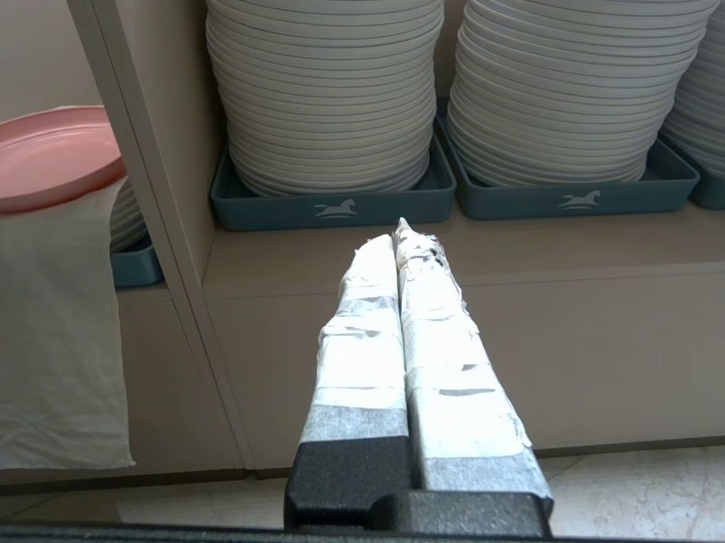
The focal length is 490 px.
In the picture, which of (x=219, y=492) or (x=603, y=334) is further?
(x=219, y=492)

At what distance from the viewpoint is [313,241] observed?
0.497 meters

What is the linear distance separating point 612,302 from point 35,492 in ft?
2.644

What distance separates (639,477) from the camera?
0.695 metres

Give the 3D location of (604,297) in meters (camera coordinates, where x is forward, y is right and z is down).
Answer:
(0.489, 0.245, 0.027)

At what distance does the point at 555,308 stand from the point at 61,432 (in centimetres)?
55.2

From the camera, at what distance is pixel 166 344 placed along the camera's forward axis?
0.489m

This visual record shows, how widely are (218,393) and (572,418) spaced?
45.4 centimetres

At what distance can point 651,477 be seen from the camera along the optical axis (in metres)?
0.695

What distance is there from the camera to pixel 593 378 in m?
0.578

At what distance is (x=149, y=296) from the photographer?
44.7cm

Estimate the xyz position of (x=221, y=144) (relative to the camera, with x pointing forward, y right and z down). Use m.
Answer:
(0.543, -0.162, -0.145)

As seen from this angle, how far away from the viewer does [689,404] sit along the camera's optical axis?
2.108ft

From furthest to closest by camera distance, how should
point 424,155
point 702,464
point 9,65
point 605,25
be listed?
point 702,464 → point 9,65 → point 424,155 → point 605,25

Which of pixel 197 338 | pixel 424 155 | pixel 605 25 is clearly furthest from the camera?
pixel 424 155

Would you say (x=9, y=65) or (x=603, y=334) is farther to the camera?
(x=9, y=65)

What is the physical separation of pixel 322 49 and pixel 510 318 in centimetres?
31.5

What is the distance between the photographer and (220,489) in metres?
0.685

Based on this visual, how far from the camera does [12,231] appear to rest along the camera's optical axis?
40.2cm

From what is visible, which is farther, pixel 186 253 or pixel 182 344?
pixel 182 344

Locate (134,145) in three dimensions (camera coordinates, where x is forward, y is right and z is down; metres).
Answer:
(0.355, -0.172, -0.094)

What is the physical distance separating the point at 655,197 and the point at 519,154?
0.155 meters

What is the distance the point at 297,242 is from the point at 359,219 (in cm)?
6.9
